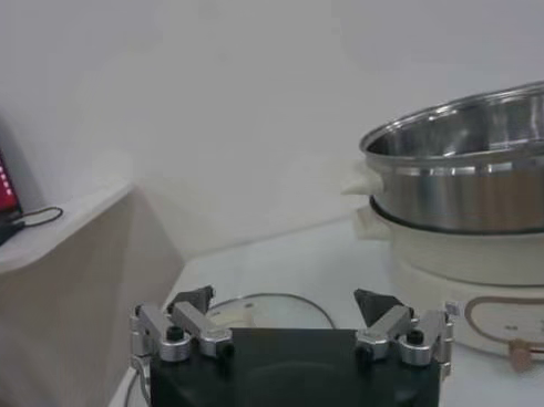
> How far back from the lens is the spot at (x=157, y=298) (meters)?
0.892 meters.
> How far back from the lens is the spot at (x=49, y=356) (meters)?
0.977 meters.
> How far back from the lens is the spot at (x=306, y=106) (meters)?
0.721 meters.
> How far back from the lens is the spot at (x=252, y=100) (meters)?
0.724 meters.
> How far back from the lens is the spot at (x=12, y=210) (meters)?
0.780 meters.
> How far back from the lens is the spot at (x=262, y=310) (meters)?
0.569 meters.
